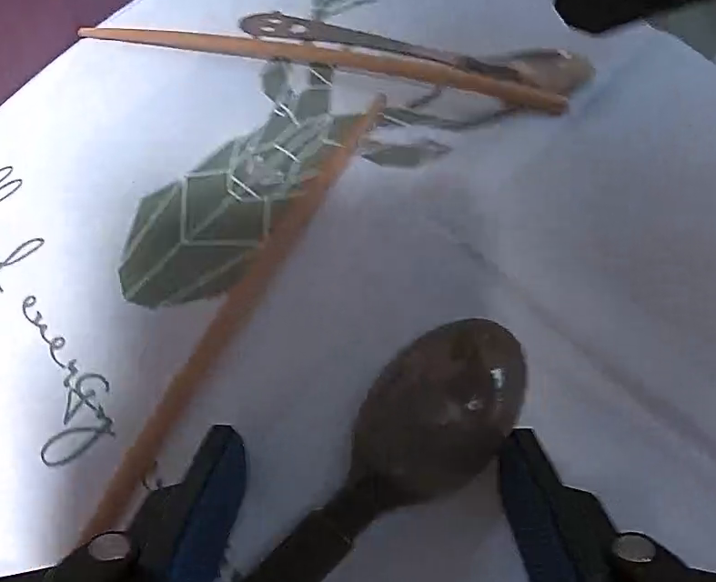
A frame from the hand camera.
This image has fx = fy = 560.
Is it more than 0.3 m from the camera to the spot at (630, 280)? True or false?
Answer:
False
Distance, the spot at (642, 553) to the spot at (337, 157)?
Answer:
Approximately 0.138 m
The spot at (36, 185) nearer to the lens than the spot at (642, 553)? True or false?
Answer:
False
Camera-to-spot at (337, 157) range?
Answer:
Approximately 0.170 m
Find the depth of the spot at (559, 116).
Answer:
Approximately 0.170 m
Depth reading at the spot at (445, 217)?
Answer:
Approximately 0.156 m
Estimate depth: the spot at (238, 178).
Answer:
Approximately 0.170 m
